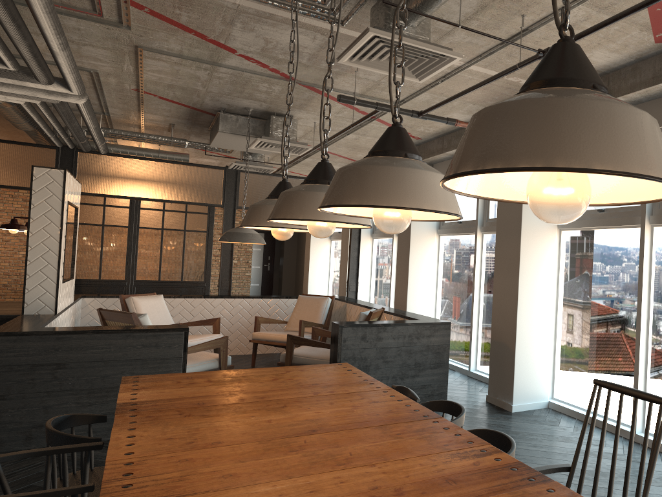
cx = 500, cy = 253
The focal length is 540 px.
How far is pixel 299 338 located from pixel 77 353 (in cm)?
188

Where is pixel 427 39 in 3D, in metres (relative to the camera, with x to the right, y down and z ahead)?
(-0.47, -1.34, 3.37)

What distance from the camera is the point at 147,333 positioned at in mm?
4136

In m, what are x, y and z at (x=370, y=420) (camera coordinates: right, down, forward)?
(-0.52, 0.67, 2.16)

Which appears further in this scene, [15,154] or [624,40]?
[15,154]

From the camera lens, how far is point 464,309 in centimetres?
728

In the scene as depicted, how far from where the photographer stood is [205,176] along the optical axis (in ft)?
26.4

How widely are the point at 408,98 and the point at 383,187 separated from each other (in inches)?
179

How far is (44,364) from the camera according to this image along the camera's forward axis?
12.5 ft

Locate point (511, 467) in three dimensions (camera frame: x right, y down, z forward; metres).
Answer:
(0.03, 0.69, 1.74)

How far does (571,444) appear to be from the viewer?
4399mm

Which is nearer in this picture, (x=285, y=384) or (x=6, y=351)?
(x=285, y=384)

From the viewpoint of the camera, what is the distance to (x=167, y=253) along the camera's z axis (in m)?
8.67

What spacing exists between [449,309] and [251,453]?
5.88 m

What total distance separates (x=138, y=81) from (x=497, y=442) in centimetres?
539

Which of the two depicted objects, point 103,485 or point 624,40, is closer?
point 103,485

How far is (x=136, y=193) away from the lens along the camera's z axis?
298 inches

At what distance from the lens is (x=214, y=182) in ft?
26.6

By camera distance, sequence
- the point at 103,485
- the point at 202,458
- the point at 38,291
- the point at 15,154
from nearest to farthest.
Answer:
the point at 103,485 → the point at 202,458 → the point at 38,291 → the point at 15,154

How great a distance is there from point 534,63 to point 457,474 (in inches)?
140

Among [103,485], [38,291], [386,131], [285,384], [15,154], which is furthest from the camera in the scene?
[15,154]

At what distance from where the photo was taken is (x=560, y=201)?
777 mm

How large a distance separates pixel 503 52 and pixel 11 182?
6.81 metres
